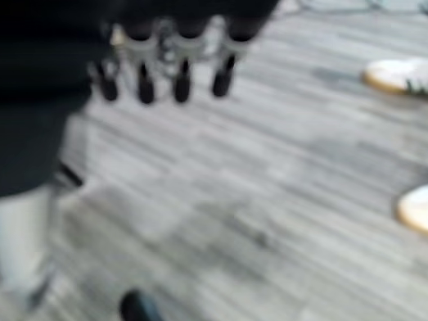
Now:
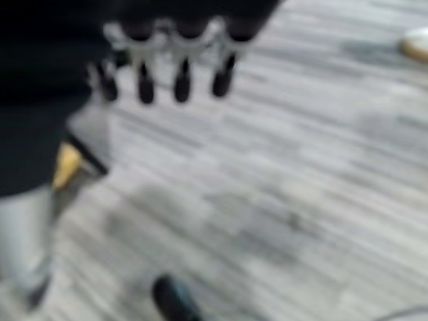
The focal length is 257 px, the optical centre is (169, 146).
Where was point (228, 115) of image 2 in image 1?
[204, 132]
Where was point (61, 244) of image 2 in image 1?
hidden
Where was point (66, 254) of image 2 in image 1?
hidden
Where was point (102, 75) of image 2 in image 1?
on the gripper
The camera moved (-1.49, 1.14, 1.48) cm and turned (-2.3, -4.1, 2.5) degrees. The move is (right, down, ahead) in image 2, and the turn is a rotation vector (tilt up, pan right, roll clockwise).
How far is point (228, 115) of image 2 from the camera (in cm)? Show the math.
Match in image 1: (204, 132)
Lens distortion: small
With the camera's turn undone = (204, 132) rotated by (2.3, 4.1, -2.5) degrees = (222, 119)
Parallax in x = 222 − 228 = -6 px, too small to triangulate
Estimated depth ≈ 75.4 cm
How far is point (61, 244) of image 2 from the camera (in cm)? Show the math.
Match in image 1: hidden, so can't triangulate
Estimated depth ≈ 63.4 cm
